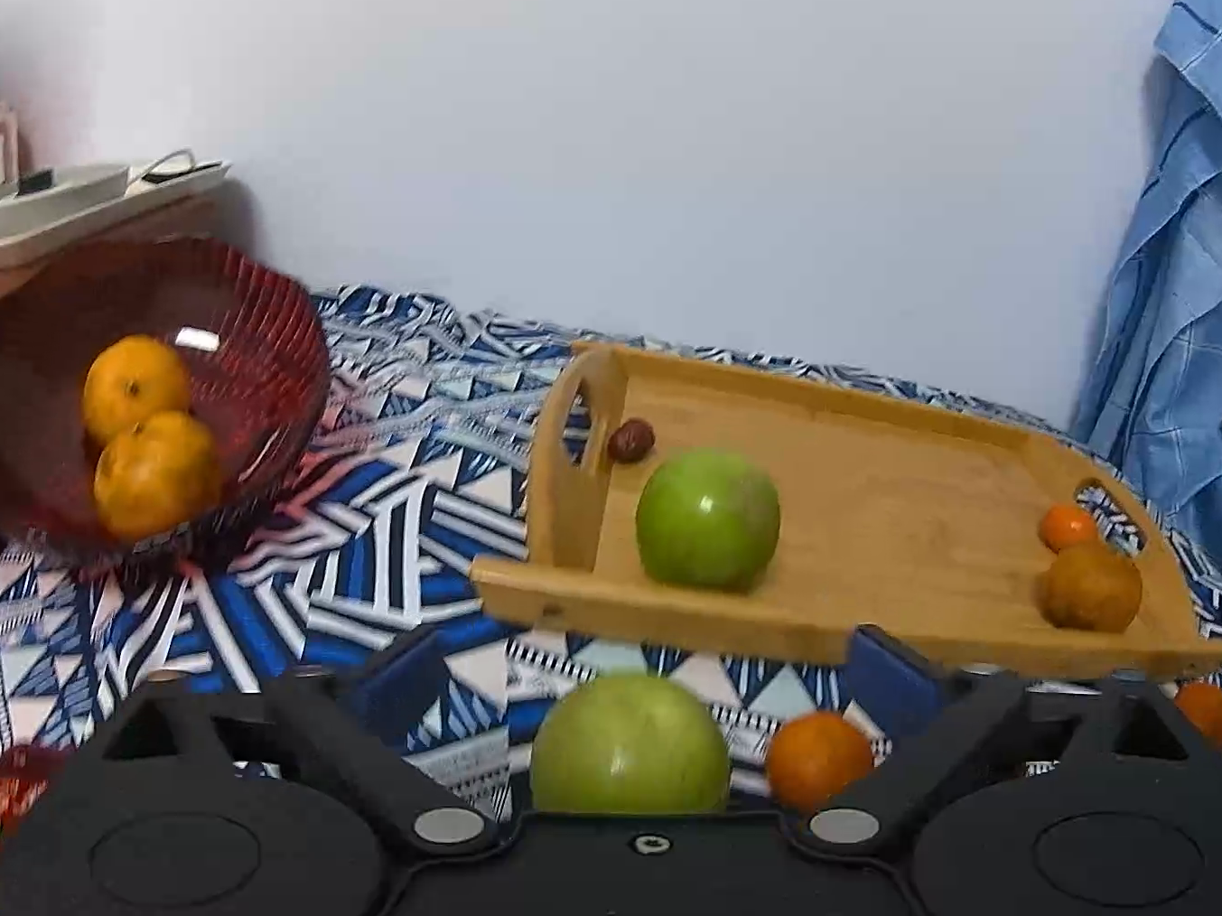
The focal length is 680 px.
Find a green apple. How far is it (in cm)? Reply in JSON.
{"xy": [707, 517], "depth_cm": 24.1}
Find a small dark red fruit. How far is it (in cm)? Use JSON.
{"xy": [630, 440], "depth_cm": 34.2}
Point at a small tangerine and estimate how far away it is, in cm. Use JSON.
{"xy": [1068, 526], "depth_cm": 33.3}
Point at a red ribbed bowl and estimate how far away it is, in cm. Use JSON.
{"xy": [247, 368], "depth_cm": 32.0}
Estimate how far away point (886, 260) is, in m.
0.612
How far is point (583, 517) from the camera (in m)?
0.289
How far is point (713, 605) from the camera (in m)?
0.237
